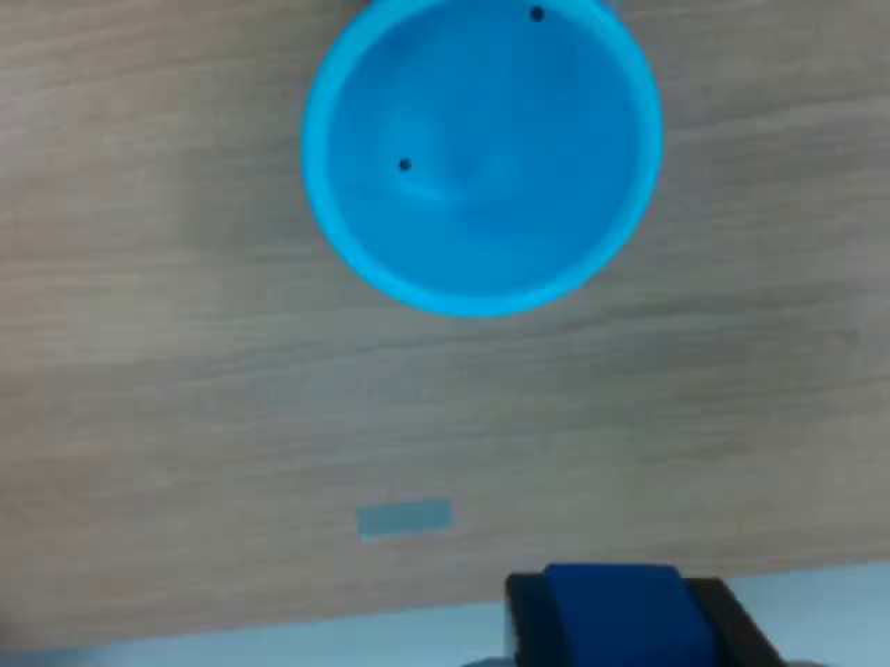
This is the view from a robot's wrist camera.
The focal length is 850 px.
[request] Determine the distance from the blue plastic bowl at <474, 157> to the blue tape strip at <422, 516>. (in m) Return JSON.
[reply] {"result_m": 0.184}
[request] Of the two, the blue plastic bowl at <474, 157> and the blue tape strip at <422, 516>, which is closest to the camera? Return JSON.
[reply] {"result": "blue plastic bowl"}
